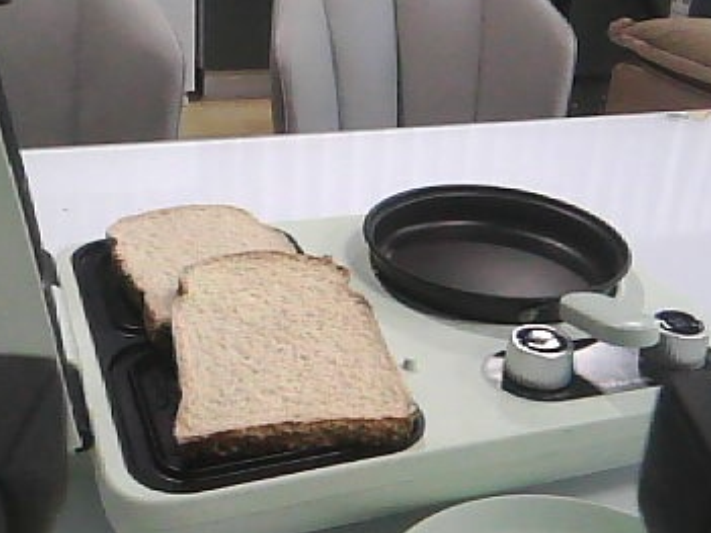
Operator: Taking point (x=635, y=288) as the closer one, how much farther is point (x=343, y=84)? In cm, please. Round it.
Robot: About 84 centimetres
